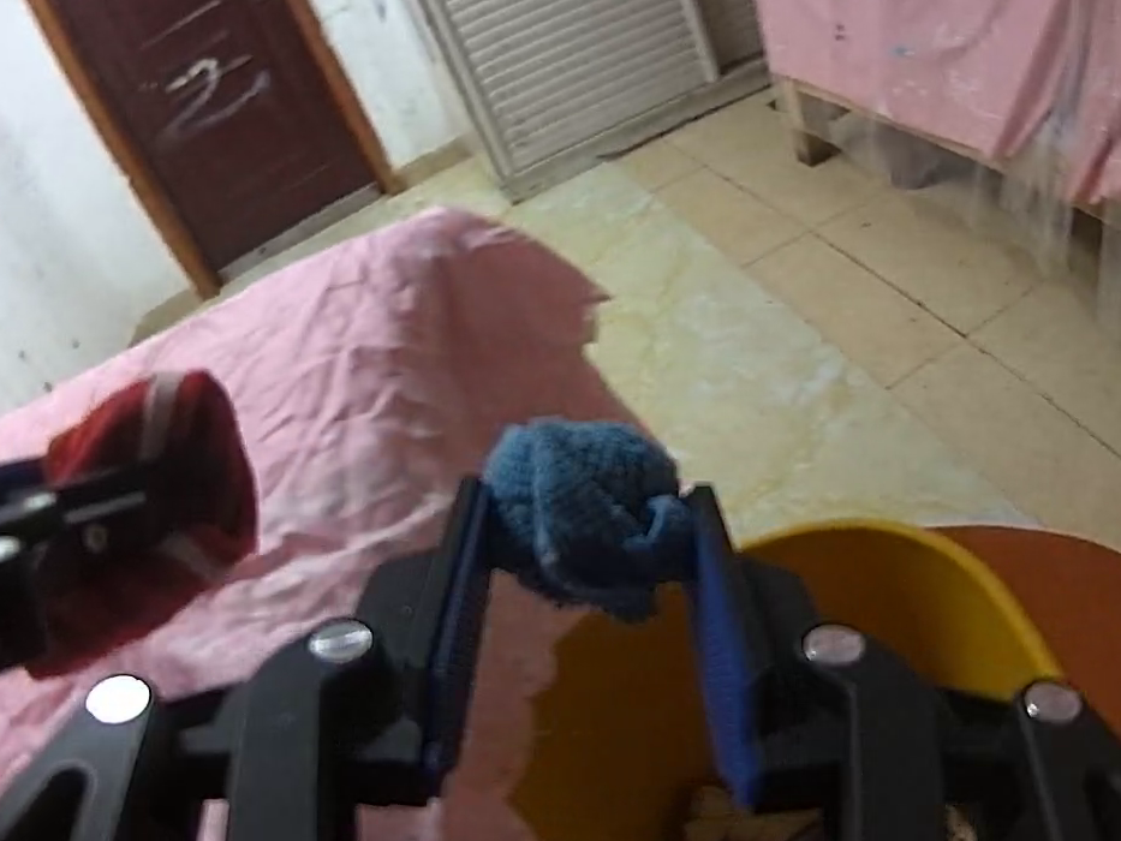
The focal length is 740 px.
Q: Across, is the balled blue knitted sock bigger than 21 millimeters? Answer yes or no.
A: yes
